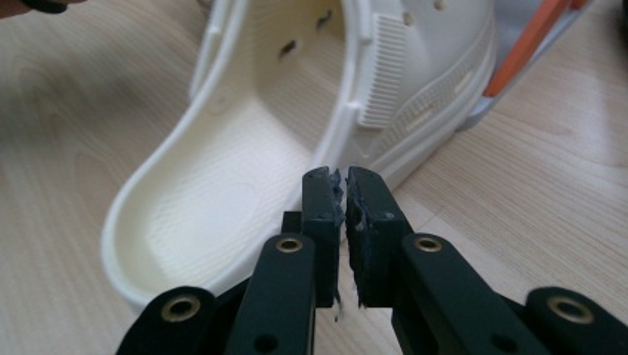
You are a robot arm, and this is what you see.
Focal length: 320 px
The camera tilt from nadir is 32 deg.
